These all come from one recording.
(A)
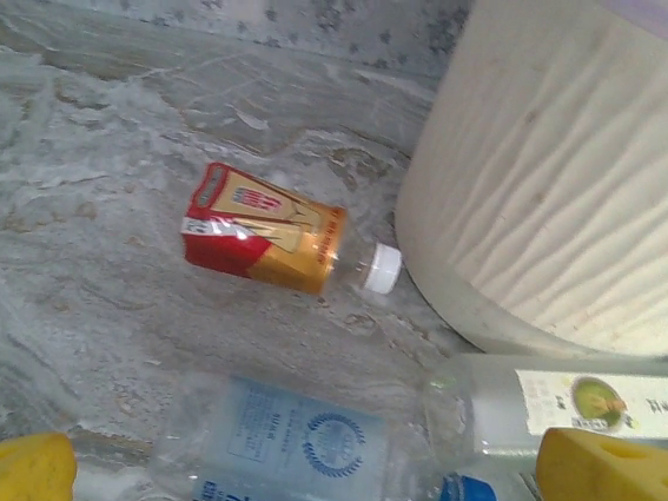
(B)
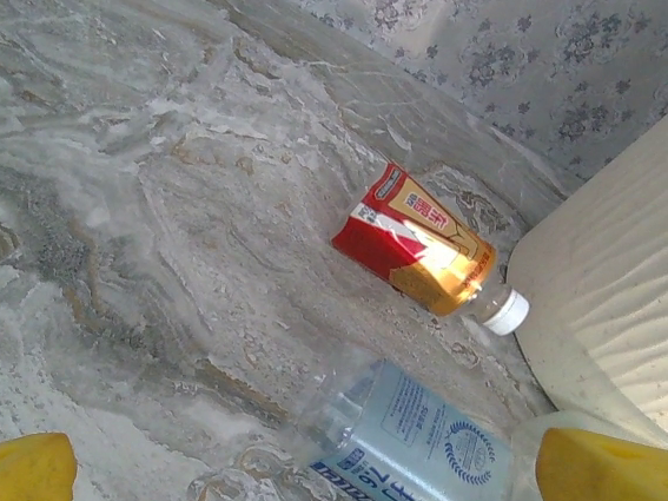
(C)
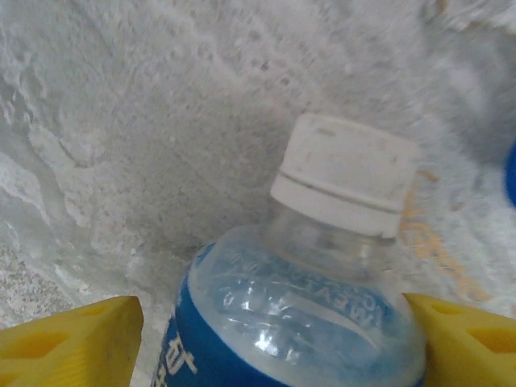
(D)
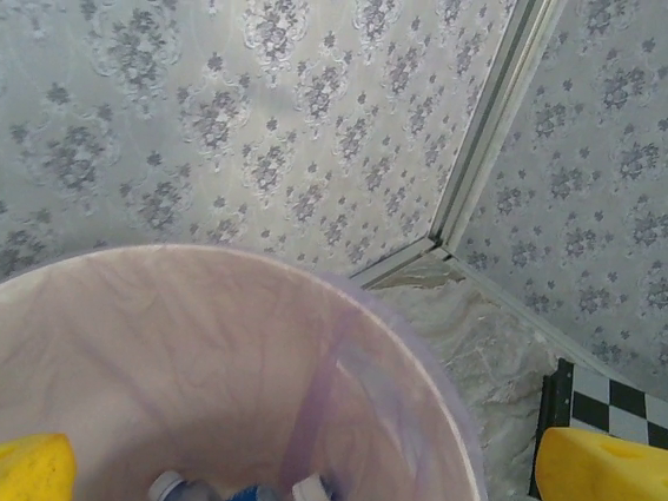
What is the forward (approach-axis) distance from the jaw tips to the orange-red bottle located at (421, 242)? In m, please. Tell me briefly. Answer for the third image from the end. Estimated 0.193 m.
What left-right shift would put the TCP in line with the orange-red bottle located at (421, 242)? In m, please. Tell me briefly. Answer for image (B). 0.071 m to the right.
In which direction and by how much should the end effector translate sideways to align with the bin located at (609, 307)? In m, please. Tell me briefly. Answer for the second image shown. Should be 0.183 m to the right.
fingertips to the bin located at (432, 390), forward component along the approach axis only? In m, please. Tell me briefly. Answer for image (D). About 0.101 m, forward only.
